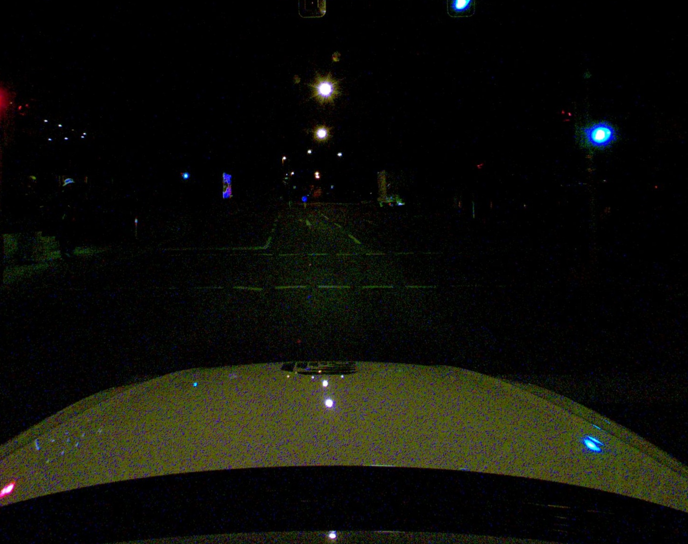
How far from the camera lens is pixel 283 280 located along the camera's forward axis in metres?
7.96

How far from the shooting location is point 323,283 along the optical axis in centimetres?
779

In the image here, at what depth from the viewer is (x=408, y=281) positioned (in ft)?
26.1

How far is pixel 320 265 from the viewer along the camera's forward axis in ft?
31.5

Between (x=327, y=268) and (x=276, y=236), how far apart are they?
682cm

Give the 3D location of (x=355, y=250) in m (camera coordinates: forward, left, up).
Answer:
(12.10, -0.30, 0.56)

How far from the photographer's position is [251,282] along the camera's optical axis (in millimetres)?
7884

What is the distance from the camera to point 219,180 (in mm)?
62362

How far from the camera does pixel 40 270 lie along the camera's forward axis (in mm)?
8709

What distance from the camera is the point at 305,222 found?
22.0m

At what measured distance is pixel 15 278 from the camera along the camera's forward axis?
307 inches

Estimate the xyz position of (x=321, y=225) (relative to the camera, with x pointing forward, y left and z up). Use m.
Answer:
(20.74, 1.01, 2.05)

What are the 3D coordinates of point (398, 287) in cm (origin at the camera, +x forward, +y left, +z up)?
(747, -84, -23)
